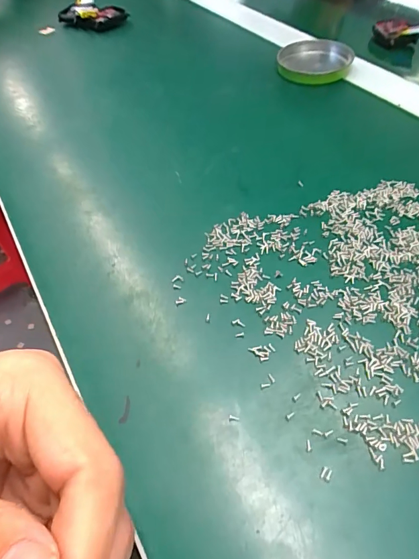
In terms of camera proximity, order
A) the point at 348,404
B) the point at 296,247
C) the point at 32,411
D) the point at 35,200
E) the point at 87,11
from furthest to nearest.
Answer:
the point at 35,200, the point at 87,11, the point at 296,247, the point at 348,404, the point at 32,411

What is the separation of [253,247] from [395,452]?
0.123 metres

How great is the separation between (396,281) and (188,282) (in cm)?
11.1

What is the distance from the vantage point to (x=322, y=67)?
35.8 centimetres

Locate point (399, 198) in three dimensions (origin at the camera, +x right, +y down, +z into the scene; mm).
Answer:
(119, -50, 242)

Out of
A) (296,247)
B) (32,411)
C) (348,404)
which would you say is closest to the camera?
(32,411)

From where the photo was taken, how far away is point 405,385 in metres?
0.171

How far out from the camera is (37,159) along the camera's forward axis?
707 millimetres

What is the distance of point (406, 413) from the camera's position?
0.535ft

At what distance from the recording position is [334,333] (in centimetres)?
18.8

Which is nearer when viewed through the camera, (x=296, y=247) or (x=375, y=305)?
(x=375, y=305)

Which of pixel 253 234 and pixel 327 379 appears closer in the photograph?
pixel 327 379

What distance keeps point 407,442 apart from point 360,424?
1.8 centimetres

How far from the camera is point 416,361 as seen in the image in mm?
176

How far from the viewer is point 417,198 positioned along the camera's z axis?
0.794 ft

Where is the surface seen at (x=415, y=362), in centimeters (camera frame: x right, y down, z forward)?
(9.3, 3.8, 17.6)

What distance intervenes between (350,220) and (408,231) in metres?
0.033

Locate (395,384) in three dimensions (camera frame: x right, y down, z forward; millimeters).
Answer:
(82, 46, 171)

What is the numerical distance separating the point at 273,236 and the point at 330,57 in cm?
23.0

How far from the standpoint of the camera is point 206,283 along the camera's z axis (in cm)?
21.6

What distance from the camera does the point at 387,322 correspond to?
19.0 centimetres

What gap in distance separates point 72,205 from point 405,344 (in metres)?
0.734

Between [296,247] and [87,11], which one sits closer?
[296,247]
